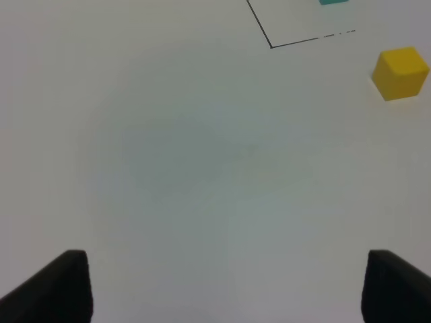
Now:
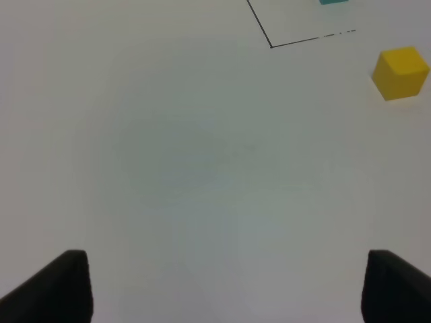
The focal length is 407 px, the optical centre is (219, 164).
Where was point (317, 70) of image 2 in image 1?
[317, 70]
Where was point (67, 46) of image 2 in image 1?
[67, 47]
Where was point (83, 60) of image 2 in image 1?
[83, 61]
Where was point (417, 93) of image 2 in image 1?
[416, 94]
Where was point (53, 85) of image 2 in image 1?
[53, 86]
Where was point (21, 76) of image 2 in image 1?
[22, 77]
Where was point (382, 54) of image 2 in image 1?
[381, 55]
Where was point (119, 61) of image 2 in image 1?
[119, 62]
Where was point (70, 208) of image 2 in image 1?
[71, 209]
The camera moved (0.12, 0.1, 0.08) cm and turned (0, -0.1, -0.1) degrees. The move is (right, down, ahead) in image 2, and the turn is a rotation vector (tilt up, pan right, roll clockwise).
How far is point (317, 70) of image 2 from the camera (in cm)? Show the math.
Match in image 1: (317, 70)
Lens distortion: small
Without the rotation = (317, 70) rotated by (0, 0.1, 0.1) degrees = (318, 70)
Shift in x = 318 - 317 = 1 px, too small to triangulate
Depth by eye: about 49.9 cm
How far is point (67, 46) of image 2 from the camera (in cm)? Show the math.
Match in image 1: (67, 47)
Lens distortion: small
Without the rotation = (67, 47) rotated by (0, 0.1, 0.1) degrees = (68, 47)
Shift in x = 68 - 67 = 1 px, too small to triangulate
Depth by eye: about 53.2 cm
